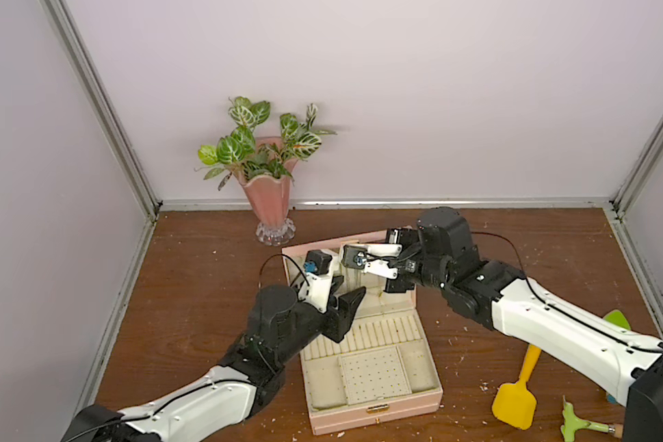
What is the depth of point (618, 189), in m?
1.233
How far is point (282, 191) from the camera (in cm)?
103.9
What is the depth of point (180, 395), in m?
0.534
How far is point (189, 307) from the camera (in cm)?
105.8
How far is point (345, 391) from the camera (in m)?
0.848
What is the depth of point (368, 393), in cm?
84.6
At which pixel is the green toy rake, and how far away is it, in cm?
(568, 432), 86.5 cm
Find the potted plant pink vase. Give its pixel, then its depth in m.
(264, 166), 1.034 m
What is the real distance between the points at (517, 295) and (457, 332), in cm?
42.2
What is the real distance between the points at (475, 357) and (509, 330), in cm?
38.9
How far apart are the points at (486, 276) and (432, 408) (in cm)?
34.6
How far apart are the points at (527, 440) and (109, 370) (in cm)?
79.4
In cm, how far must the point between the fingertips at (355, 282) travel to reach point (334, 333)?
10.7
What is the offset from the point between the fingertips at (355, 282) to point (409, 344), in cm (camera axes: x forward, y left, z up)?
6.7, -9.9, -11.8
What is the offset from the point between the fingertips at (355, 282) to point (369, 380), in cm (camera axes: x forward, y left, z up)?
2.0, -2.4, -17.0
